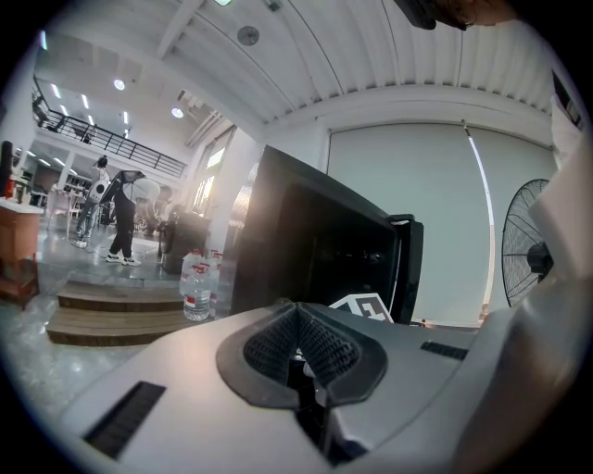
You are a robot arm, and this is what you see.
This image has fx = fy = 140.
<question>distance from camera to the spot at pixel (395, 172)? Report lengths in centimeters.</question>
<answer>129</answer>
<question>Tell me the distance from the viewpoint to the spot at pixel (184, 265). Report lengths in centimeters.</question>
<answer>131</answer>
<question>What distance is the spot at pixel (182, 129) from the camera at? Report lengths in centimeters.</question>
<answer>391</answer>
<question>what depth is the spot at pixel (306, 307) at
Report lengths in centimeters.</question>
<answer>10</answer>
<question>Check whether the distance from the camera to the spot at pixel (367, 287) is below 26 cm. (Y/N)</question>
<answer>N</answer>
